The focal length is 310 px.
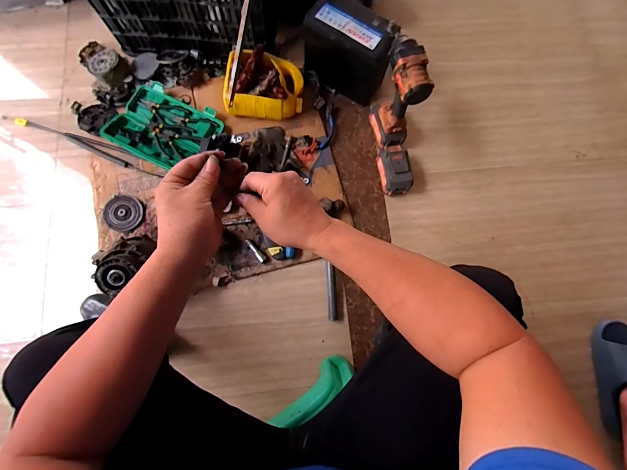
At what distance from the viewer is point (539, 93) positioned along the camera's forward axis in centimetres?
102.9

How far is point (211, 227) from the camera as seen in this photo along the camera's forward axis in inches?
13.77

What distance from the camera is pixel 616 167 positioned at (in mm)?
986

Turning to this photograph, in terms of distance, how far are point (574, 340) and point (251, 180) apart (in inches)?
39.02

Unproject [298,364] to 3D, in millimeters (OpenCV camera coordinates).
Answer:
(-40, 348, 843)

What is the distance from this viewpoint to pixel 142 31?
0.956 m

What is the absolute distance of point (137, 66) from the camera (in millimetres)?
980

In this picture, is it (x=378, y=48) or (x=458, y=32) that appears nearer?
(x=378, y=48)

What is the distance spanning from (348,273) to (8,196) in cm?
110.3

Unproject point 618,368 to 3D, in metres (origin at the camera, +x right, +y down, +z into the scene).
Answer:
(0.788, 0.346, 0.813)

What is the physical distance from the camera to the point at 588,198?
95.9 cm

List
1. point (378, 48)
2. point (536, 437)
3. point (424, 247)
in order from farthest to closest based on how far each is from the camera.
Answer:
point (424, 247) → point (378, 48) → point (536, 437)

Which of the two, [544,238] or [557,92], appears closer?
[544,238]

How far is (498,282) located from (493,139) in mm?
758

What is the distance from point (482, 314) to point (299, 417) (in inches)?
17.58

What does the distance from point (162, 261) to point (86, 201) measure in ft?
2.853

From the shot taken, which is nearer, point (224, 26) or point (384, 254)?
point (384, 254)

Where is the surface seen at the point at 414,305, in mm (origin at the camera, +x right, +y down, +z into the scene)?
(104, 73, 325)

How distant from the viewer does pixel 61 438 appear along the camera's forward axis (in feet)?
0.948

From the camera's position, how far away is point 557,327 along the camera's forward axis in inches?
34.33

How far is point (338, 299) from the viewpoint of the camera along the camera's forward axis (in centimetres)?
86.7

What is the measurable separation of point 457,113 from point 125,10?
103.0 cm

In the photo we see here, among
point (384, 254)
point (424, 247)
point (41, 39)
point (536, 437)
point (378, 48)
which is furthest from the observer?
point (41, 39)
